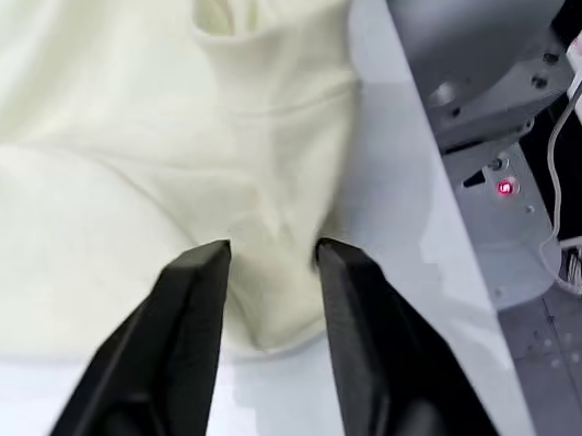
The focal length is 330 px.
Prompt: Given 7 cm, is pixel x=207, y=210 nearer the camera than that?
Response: no

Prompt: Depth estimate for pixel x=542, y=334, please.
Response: 74.3 cm

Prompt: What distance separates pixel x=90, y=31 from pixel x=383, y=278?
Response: 17.0 cm

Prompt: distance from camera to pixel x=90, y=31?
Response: 15.7 cm

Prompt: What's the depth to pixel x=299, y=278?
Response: 10.3 cm

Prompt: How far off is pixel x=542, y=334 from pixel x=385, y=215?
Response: 87.2 cm

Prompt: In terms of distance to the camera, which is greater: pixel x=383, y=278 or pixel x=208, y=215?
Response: pixel x=208, y=215

